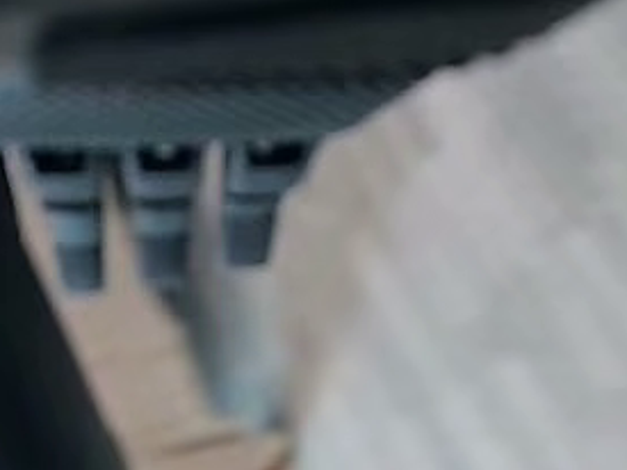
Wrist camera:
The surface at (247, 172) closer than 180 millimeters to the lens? Yes.
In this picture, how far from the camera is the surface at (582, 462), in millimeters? It's about 861 millimeters away.
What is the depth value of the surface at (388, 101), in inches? 2.9 inches, roughly.
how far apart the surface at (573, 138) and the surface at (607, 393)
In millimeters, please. Looks like 279 millimeters.
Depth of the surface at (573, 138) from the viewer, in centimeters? It's about 83.4 centimeters away.
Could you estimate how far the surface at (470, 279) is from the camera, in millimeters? Depth: 982 millimeters.
